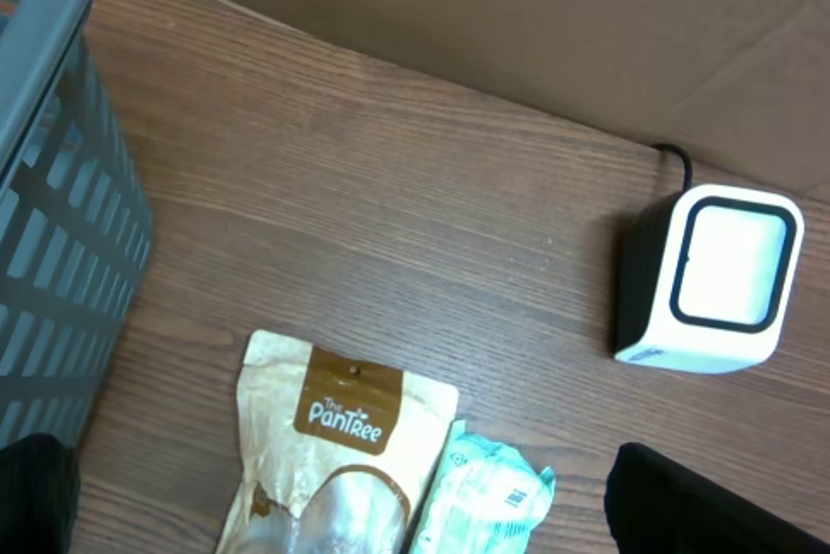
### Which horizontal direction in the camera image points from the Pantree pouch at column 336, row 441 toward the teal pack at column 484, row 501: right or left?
right

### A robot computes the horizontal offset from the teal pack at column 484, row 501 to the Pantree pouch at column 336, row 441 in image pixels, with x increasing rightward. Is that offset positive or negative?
negative

